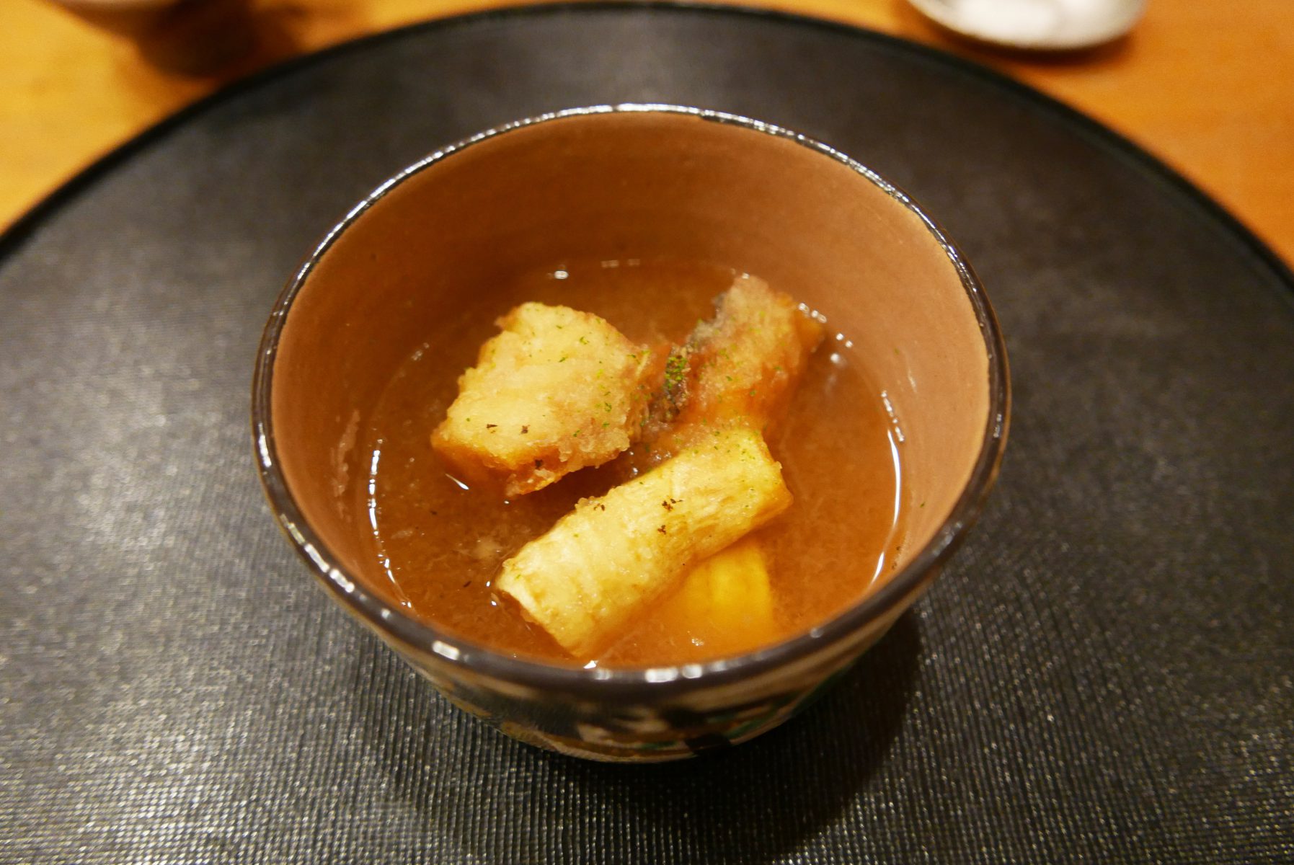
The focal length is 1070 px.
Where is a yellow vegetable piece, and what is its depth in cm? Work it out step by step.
Pixel: (724, 601)
Opposite edges: (685, 633), (768, 561)
Apparent span = √((768 − 685)² + (633 − 561)²) = 110 px
True span ≈ 1.8 cm
Depth = focal length × true span ÷ apparent span = 1070 × 1.8 ÷ 110 = 17.5 cm
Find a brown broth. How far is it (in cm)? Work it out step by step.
Pixel: (492, 528)
Opposite edges: (368, 481), (896, 470)
Apparent span = √((896 − 368)² + (481 − 470)²) = 528 px
True span ≈ 9.7 cm
Depth = focal length × true span ÷ apparent span = 1070 × 9.7 ÷ 528 = 19.7 cm
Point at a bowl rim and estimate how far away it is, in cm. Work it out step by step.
Pixel: (629, 677)
Opposite edges: (267, 495), (1002, 454)
Apparent span = √((1002 − 267)² + (495 − 454)²) = 736 px
True span ≈ 9.7 cm
Depth = focal length × true span ÷ apparent span = 1070 × 9.7 ÷ 736 = 14.1 cm
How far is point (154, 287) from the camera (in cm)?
26.8
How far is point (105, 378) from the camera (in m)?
0.25
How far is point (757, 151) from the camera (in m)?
0.20
